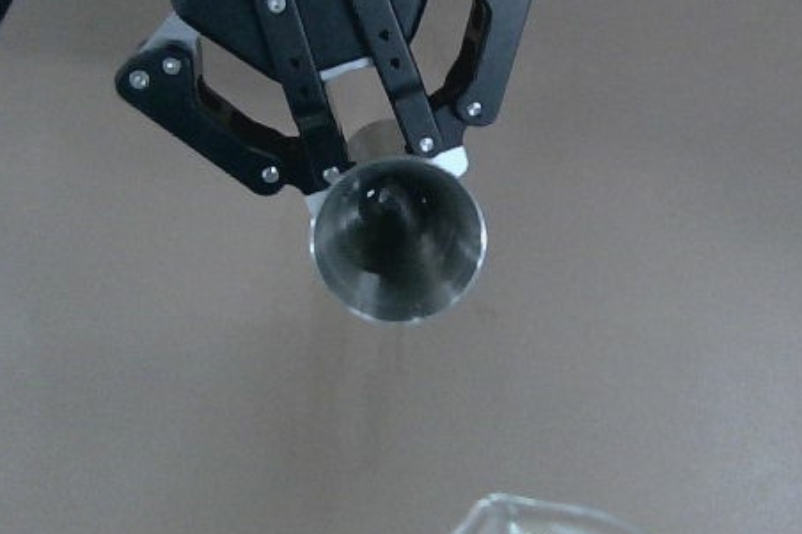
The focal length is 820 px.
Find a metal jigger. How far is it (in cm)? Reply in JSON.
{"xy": [398, 231], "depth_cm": 24.9}
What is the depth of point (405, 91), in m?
0.243
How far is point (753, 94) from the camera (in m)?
0.434
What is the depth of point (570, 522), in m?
0.424
